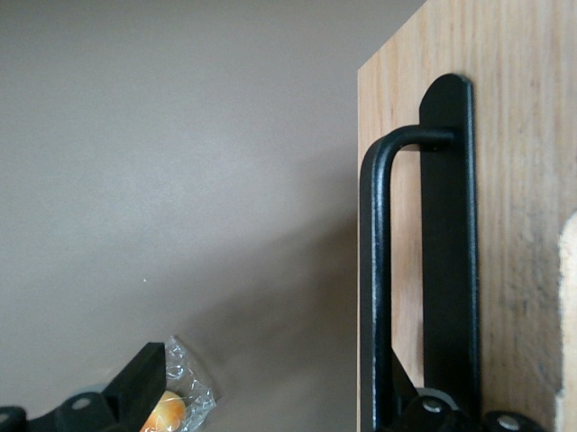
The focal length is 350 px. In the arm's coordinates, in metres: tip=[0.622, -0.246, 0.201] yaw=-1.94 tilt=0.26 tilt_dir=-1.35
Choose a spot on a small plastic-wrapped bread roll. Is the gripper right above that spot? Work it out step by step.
Small plastic-wrapped bread roll: pixel (167, 409)
Going straight down, the gripper lands at: (236, 269)
Offset right in the image ~ -0.068 m
Offset up in the image ~ -0.126 m
Image right, in the arm's axes = (cos(yaw), sin(yaw)) = (cos(-1.94), sin(-1.94)) = (-0.361, -0.933)
Image up, in the arm's axes = (-sin(yaw), cos(yaw)) = (0.933, -0.361)
Move = offset right * image right + offset up * image up = -0.068 * (-0.361, -0.933) + (-0.126) * (0.933, -0.361) = (-0.093, 0.109) m
Target = tip + move = (0.622, -0.246) + (-0.093, 0.109) = (0.529, -0.137) m
Length of the move = sqrt((-0.093)**2 + 0.109**2) = 0.143 m
Lined up (within 0.02 m)? 0.143 >= 0.02, so no
